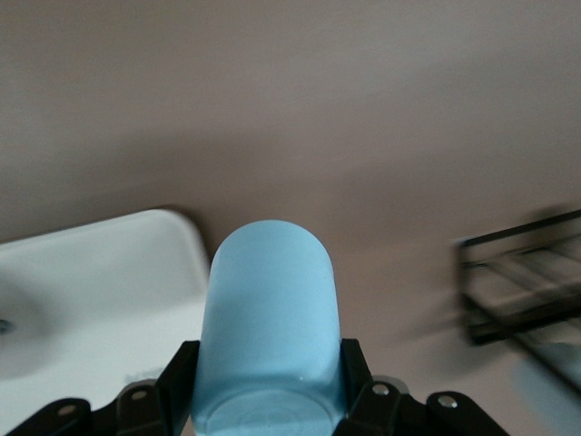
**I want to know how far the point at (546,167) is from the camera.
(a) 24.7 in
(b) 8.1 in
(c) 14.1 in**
(c)

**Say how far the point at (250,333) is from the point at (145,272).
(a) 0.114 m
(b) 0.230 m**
(b)

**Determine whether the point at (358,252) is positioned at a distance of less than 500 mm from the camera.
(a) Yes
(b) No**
(a)

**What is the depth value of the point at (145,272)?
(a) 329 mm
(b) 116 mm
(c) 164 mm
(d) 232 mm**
(a)

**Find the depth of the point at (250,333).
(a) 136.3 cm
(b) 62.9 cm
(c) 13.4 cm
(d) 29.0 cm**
(c)

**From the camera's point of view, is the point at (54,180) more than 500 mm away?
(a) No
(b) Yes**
(a)

